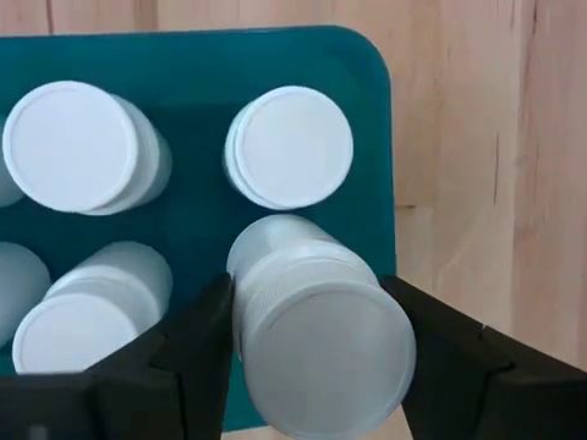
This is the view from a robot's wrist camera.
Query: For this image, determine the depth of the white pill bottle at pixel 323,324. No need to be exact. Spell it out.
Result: Three inches.
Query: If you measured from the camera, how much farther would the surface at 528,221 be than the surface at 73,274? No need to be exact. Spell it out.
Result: Four inches.
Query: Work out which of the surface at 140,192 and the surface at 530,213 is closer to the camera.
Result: The surface at 140,192.
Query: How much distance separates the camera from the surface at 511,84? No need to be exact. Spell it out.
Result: Nine inches.
